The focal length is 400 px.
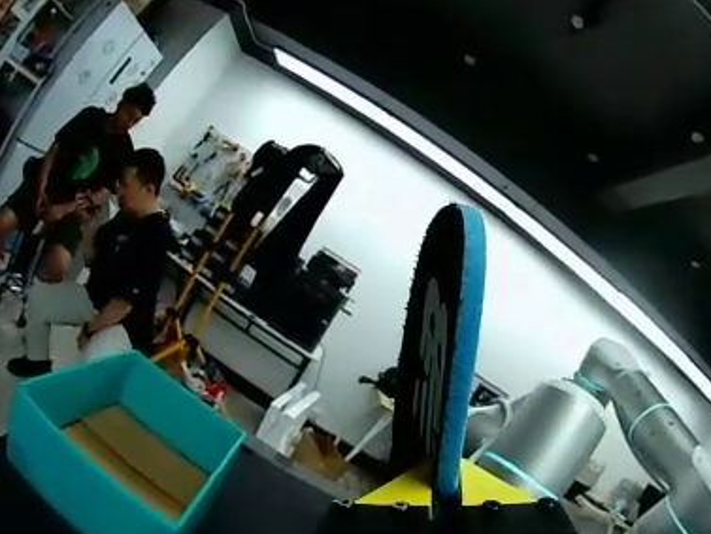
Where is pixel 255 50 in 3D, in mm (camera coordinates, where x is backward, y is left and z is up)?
(-3326, 1052, 2045)

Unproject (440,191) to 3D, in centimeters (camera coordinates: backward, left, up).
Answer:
(-330.4, -70.3, 65.0)

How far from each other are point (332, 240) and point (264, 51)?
1.950m

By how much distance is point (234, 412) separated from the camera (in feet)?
9.129

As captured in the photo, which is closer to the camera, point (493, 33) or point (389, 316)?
point (493, 33)

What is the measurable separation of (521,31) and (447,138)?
101.8 centimetres

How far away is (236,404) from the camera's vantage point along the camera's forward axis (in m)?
2.936

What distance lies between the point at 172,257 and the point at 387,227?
5.642ft

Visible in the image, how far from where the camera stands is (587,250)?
2.847m

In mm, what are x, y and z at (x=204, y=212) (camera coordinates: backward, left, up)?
(-3231, 1306, 479)

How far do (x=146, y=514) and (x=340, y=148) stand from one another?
10.574 ft

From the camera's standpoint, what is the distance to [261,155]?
2.634 meters

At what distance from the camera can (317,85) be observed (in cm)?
336.3

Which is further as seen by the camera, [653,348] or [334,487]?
[653,348]

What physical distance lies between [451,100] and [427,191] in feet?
2.619

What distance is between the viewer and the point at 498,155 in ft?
9.592

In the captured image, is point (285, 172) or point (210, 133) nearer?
point (285, 172)

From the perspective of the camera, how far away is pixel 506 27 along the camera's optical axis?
2226 millimetres

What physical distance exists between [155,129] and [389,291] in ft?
8.178

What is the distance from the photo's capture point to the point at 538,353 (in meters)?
3.177

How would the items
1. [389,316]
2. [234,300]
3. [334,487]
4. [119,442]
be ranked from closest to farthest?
[119,442], [334,487], [234,300], [389,316]

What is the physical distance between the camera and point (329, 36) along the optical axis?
9.667ft

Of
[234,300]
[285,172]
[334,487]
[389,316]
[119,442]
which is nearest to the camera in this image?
[119,442]
